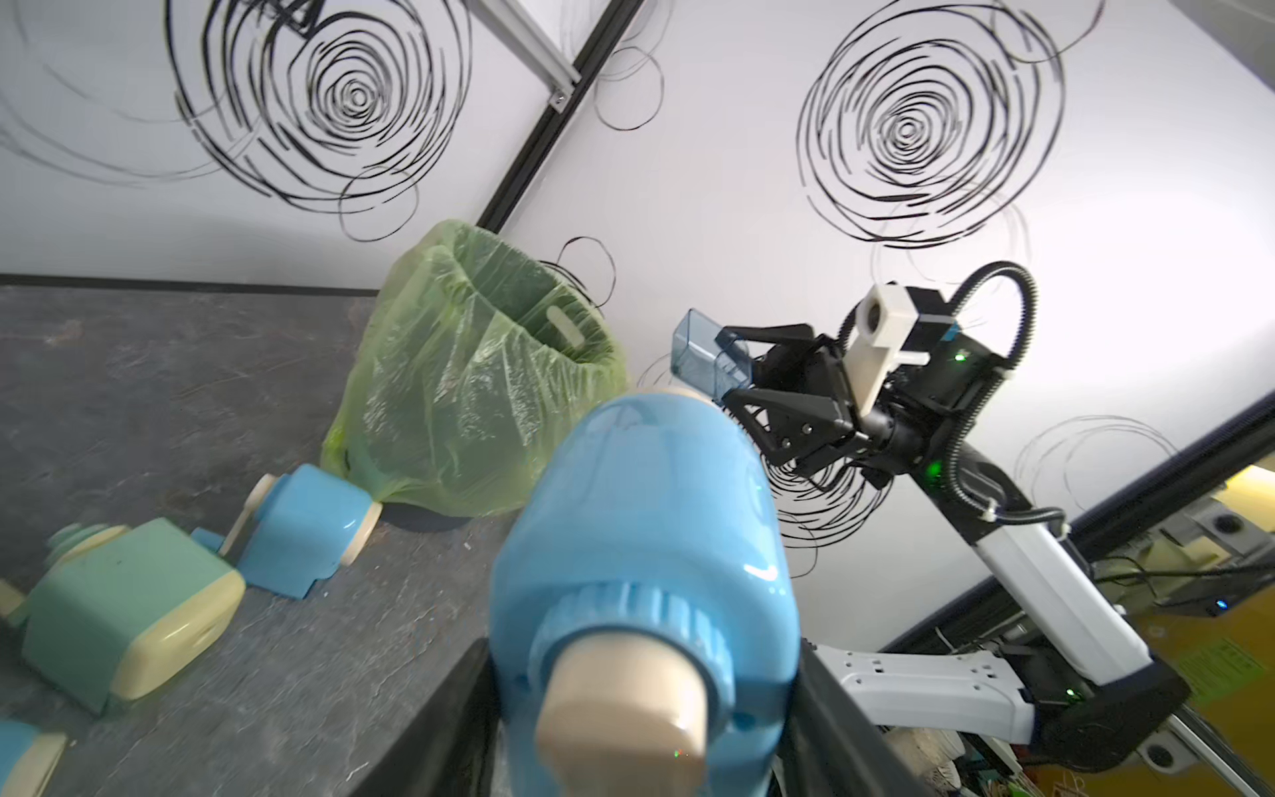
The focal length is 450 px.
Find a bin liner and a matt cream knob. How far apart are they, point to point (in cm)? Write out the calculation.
Bin liner: pixel (469, 386), depth ≈ 32.6 cm
Matt cream knob: pixel (621, 697), depth ≈ 6.0 cm
Difference in the image plane ≈ 12.7 cm
Depth difference = 32.6 − 6.0 = 26.6 cm
Total distance = √(difference in the image plane² + depth difference²) = √(12.7² + 26.6²) = 29.5 cm
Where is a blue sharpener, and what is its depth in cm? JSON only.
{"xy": [641, 552], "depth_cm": 6.9}
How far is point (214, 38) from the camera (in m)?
0.385
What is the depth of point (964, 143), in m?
0.623
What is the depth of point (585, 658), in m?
0.064
